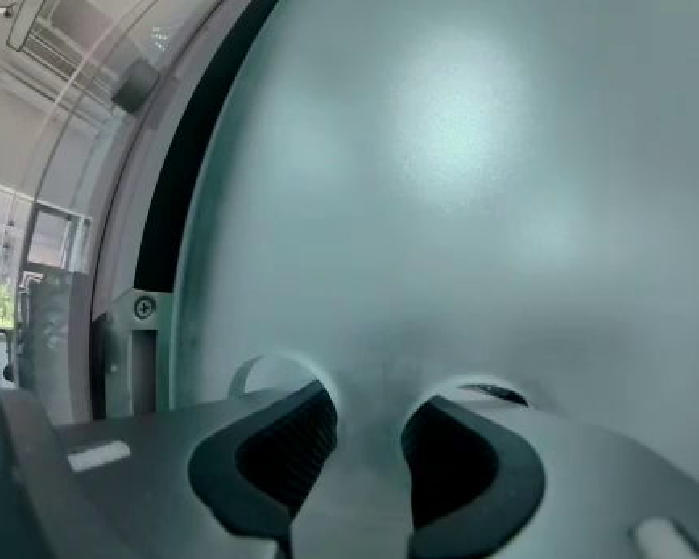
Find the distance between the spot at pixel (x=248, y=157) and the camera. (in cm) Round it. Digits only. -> 12
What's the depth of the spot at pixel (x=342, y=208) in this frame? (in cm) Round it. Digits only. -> 10
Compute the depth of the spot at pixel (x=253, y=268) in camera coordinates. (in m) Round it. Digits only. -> 0.11
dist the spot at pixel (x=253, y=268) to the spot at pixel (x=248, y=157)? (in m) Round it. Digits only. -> 0.06
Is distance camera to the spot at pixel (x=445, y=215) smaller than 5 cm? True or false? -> false
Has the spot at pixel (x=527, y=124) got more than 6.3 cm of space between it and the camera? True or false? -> true
